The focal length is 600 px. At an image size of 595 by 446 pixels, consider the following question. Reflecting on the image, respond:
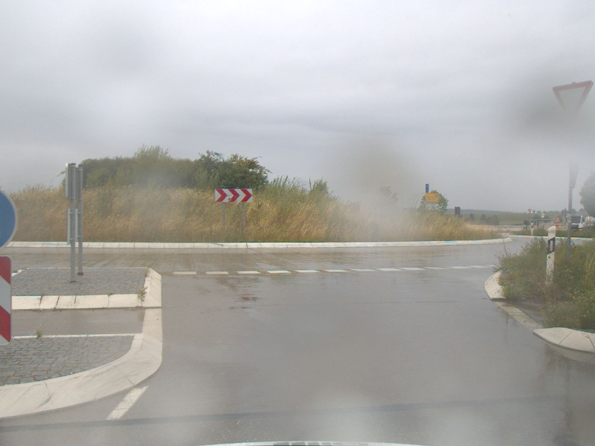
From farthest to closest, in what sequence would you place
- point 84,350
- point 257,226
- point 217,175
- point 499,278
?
point 217,175 → point 257,226 → point 499,278 → point 84,350

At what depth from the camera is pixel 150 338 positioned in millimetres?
6566

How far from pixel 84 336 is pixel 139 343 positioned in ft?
2.55

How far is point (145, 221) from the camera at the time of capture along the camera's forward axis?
24317mm

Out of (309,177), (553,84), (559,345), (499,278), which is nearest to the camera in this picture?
(559,345)

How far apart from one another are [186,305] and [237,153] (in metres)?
33.0

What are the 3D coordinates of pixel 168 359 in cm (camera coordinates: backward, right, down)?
(-566, -122, 123)

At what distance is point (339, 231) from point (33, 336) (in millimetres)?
20347

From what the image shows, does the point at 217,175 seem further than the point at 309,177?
No

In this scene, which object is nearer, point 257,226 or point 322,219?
point 257,226

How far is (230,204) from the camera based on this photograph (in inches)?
952

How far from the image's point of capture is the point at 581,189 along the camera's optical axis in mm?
56781

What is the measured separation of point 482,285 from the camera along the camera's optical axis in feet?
40.1

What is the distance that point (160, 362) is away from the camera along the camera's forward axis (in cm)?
588

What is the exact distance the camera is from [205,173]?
37.2 metres

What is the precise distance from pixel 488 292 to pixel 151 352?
733 centimetres

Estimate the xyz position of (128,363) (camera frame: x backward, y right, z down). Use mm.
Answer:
(-5432, -1531, 1216)

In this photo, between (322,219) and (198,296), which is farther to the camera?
(322,219)

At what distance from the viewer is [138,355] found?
571cm

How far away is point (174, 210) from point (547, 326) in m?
19.6

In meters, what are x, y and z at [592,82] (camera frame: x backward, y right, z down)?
(-11.11, 5.43, -2.47)

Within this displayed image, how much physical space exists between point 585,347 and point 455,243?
20.2 meters

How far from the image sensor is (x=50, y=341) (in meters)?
5.33
